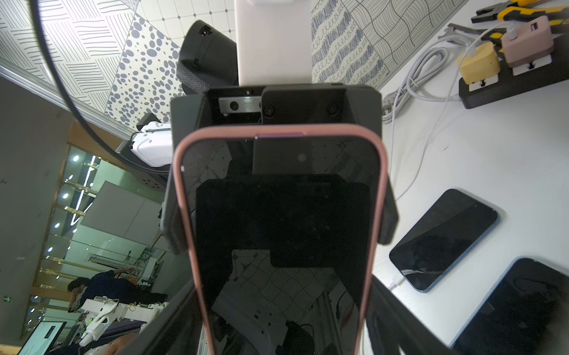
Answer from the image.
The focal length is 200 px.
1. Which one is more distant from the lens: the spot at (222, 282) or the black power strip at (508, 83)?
the black power strip at (508, 83)
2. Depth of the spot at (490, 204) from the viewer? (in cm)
around 27.8 cm
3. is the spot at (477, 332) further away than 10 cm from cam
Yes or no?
yes
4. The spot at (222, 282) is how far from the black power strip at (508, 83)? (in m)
around 0.459 m
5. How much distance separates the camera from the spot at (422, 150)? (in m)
around 0.390 m
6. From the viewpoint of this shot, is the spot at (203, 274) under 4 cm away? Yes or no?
no
